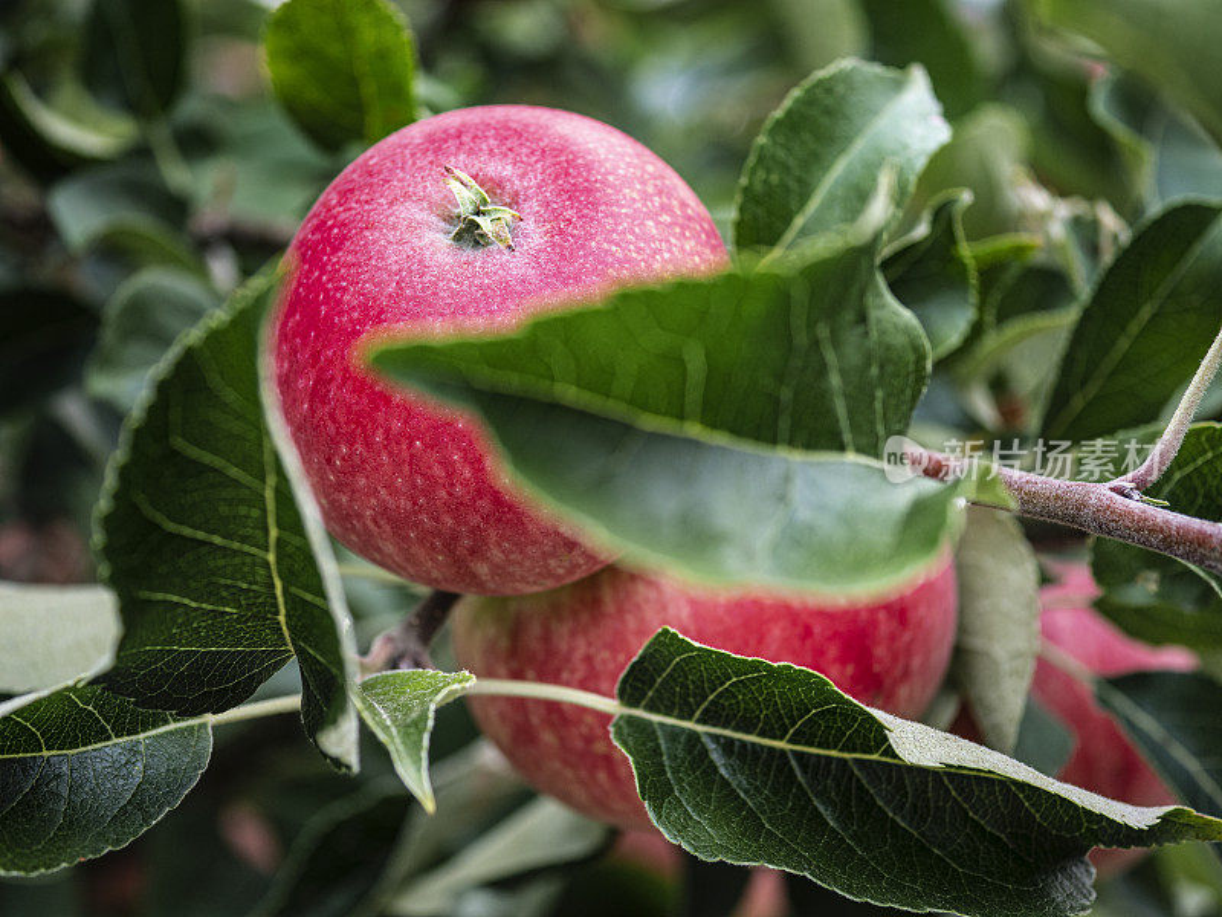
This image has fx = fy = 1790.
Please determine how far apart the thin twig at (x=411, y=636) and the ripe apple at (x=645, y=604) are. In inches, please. Roughly 1.4 inches.
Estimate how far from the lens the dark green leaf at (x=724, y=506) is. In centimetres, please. Roughly 20.8 centimetres.
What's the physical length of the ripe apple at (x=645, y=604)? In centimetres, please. Roughly 7.6 centimetres.
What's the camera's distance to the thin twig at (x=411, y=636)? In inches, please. Roughly 10.9 inches.
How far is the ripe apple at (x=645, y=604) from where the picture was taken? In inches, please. Roughly 10.9 inches.
